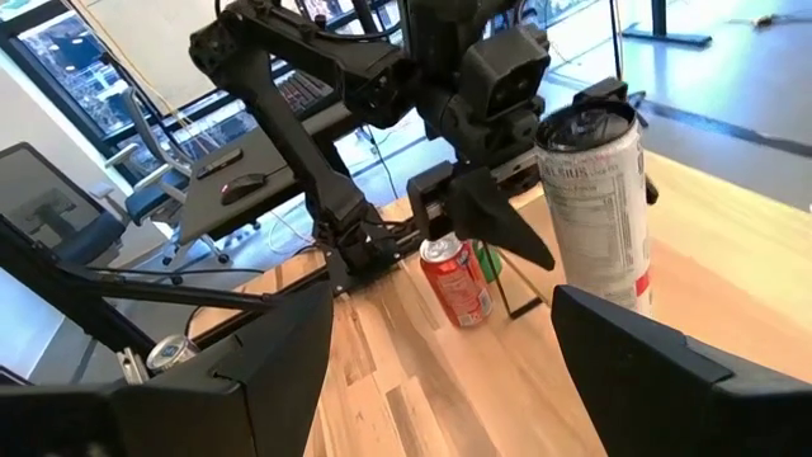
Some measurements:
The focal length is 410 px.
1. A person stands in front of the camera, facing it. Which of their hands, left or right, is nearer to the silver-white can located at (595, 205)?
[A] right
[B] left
[B]
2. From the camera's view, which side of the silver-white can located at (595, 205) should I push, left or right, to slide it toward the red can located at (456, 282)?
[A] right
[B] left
[A]
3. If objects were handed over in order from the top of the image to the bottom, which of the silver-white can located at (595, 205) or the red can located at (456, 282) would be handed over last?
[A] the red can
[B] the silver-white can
[A]
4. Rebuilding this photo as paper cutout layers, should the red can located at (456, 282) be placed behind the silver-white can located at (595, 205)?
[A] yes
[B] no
[A]
